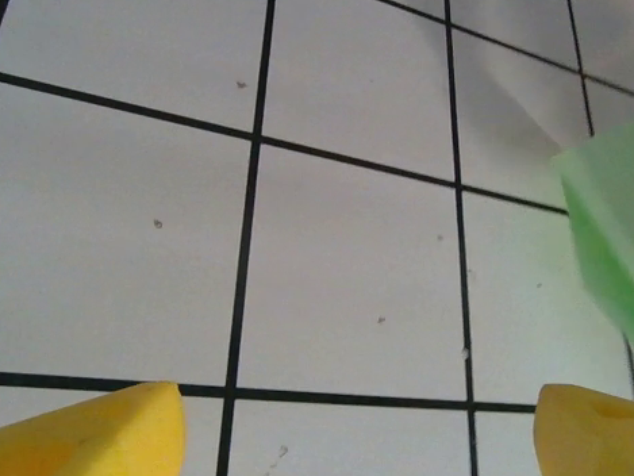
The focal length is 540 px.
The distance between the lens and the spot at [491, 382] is 227 mm.
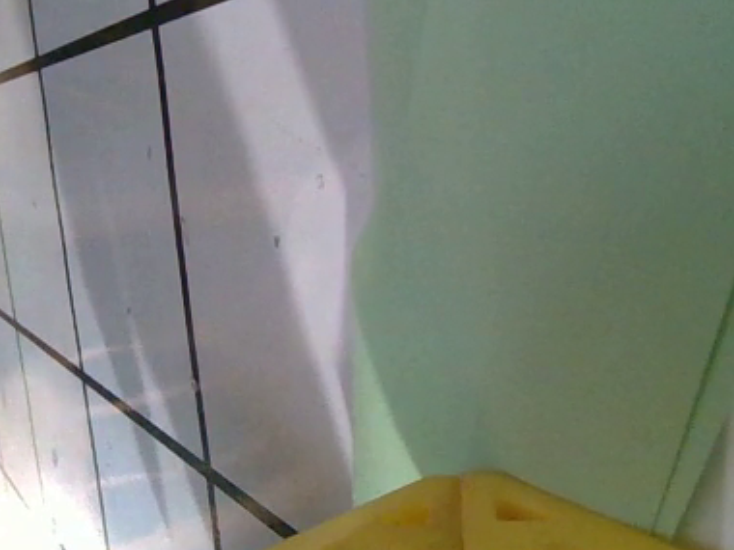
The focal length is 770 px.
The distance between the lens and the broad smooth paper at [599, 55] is 67 mm.
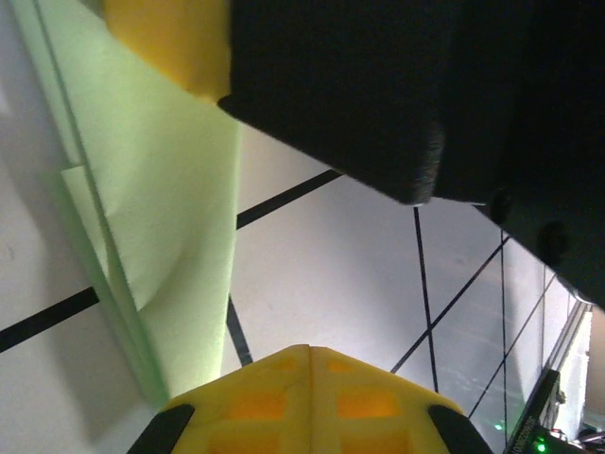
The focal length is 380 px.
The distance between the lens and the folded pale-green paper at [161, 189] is 88 mm.
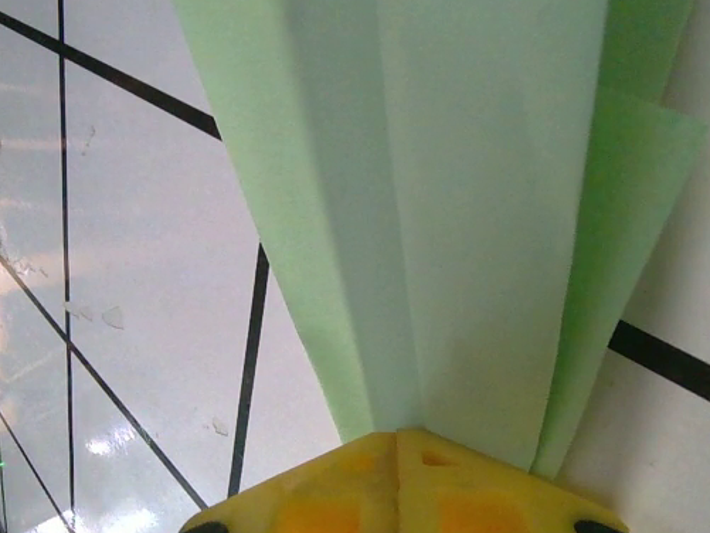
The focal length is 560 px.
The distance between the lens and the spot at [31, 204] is 204 mm.
